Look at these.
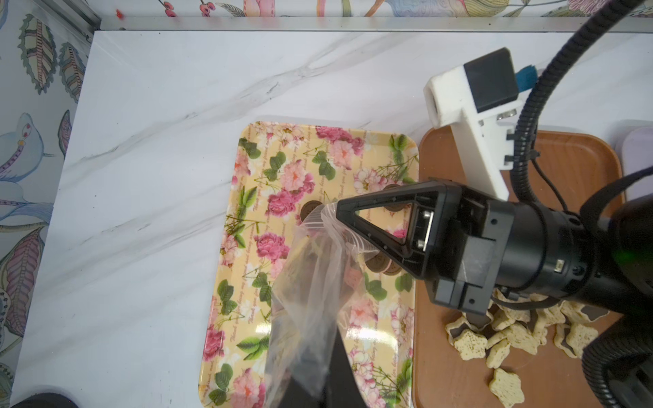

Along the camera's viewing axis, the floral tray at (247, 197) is 275 millimetres out.
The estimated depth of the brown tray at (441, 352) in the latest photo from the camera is 240 millimetres.
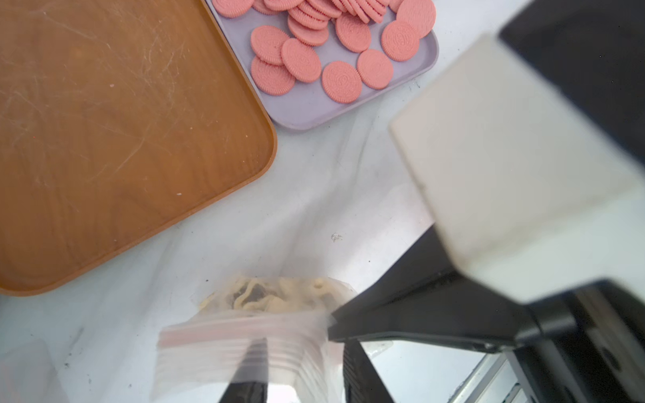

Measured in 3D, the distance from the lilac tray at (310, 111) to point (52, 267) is 232 millimetres.
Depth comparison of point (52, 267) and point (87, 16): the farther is point (87, 16).
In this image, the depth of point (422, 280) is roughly 103 millimetres.
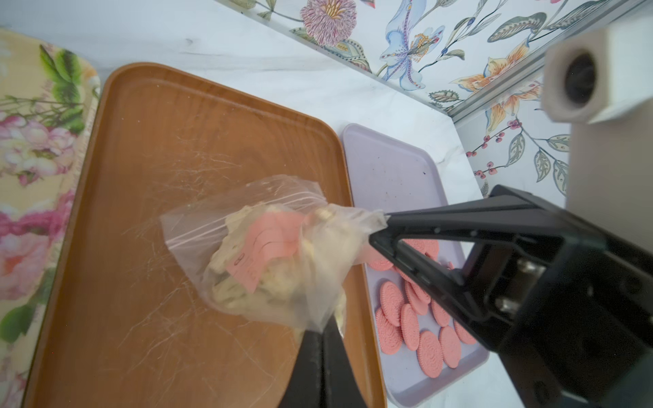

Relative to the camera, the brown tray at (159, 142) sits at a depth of 180 millimetres.
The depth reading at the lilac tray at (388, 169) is 348 millimetres.
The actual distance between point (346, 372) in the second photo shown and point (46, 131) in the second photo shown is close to 259 millimetres.
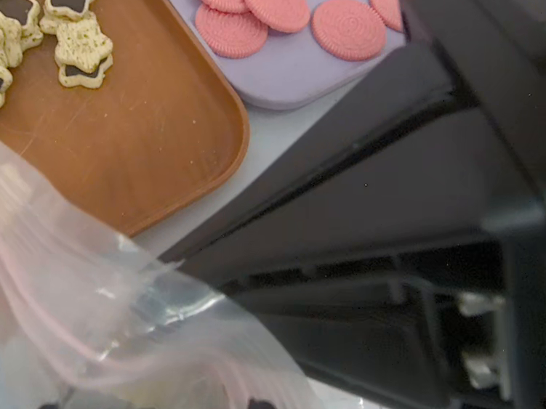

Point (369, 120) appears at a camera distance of 94 millimetres.
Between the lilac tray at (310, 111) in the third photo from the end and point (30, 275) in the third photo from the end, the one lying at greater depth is the lilac tray at (310, 111) in the third photo from the end.
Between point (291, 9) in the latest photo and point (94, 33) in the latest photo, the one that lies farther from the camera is point (291, 9) in the latest photo.
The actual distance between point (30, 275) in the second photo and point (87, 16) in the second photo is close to 196 millimetres.
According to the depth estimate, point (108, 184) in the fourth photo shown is 224 millimetres from the camera.
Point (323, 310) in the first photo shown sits 82 millimetres from the camera.
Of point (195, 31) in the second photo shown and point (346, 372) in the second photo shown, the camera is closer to point (346, 372) in the second photo shown.
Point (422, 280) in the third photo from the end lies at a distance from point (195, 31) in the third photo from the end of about 267 millimetres.
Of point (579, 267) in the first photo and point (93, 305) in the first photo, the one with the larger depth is point (93, 305) in the first photo.
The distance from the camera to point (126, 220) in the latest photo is 220 millimetres.
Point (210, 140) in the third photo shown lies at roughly 204 millimetres from the camera.
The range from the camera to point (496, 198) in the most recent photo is 74 millimetres.
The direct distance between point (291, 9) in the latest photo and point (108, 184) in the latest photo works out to 145 millimetres.
